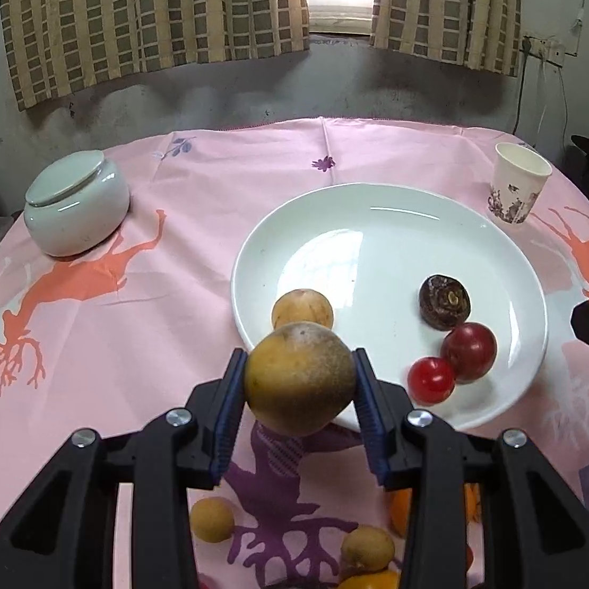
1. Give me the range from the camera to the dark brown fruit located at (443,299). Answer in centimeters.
That's 22.3 centimeters.
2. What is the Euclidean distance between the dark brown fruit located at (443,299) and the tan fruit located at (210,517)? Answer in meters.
Around 0.211 meters, point to point.
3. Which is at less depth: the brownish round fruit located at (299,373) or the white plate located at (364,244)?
The brownish round fruit is closer to the camera.
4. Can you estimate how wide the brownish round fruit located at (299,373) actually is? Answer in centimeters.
About 3.9 centimeters, judging by the image.
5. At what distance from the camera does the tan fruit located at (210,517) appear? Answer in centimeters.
13.5 centimeters.
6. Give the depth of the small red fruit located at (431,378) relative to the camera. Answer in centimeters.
The small red fruit located at (431,378) sits about 17.7 centimeters away.
